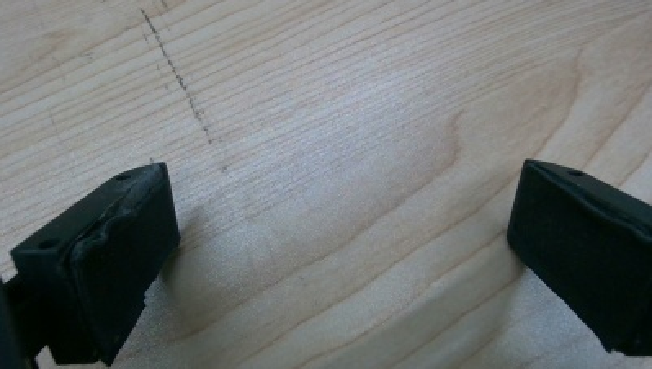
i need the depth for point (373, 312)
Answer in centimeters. 9.0cm
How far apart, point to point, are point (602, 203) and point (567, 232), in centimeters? 0.9cm
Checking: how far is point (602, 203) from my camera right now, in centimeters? 6.6cm
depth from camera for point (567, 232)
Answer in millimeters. 72mm
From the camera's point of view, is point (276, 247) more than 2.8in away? yep
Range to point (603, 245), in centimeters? 6.4cm
